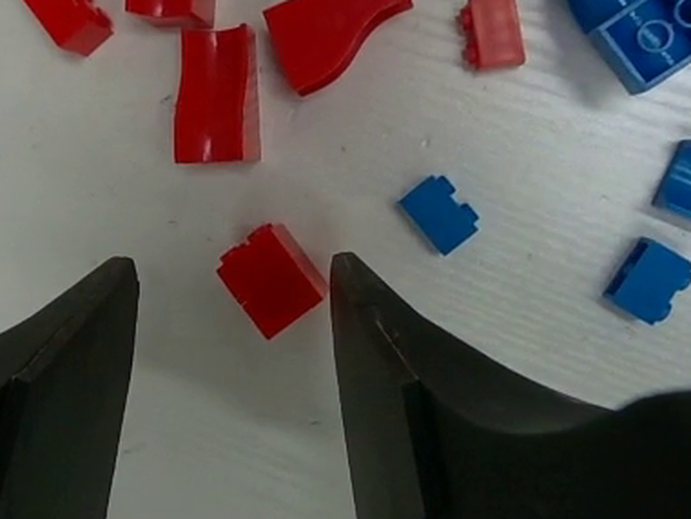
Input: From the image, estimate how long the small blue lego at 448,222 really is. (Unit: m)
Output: Around 0.016m long.
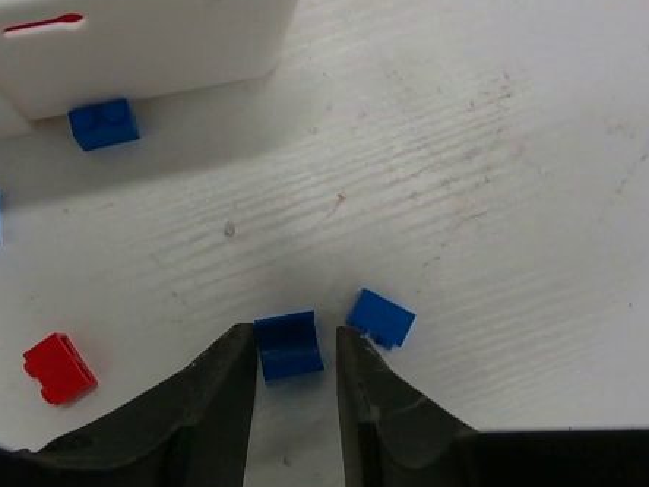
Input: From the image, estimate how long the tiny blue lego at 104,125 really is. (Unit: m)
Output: Around 0.016m long.
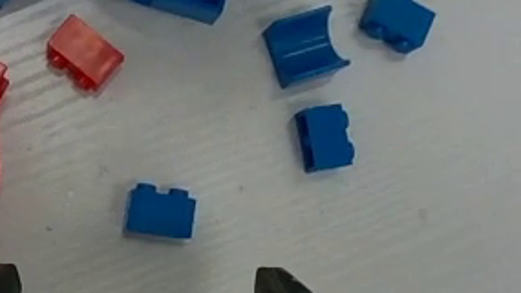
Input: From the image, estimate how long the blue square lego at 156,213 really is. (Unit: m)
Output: Around 0.016m long.
